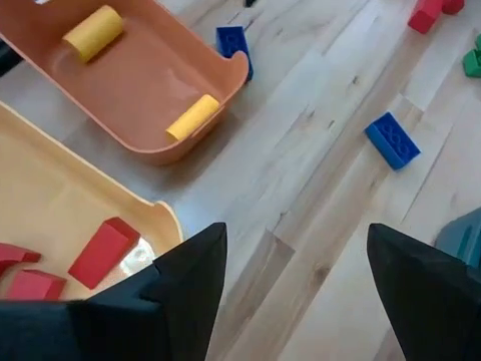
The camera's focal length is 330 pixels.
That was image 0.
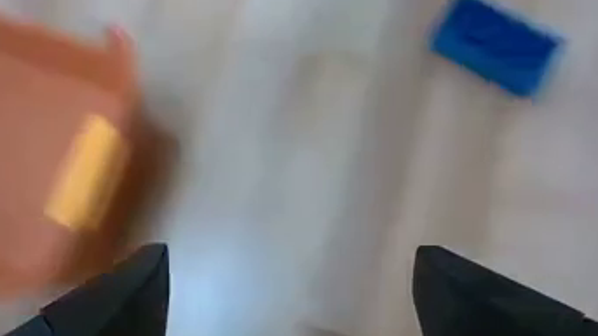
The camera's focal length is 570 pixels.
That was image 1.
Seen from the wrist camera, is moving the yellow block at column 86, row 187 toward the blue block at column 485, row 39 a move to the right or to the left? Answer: right
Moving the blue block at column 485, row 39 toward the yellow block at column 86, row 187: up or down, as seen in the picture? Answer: down
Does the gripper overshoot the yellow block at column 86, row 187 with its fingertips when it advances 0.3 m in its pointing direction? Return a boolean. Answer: true
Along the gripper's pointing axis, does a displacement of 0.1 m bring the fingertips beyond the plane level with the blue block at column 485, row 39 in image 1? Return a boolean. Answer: false
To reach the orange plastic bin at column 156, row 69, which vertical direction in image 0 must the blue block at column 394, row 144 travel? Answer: up
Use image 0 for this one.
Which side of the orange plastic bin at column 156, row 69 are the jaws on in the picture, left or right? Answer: right
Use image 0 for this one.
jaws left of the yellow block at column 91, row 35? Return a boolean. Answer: false
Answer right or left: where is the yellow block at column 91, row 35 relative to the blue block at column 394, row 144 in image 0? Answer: left
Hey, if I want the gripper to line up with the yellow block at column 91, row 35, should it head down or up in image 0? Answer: up
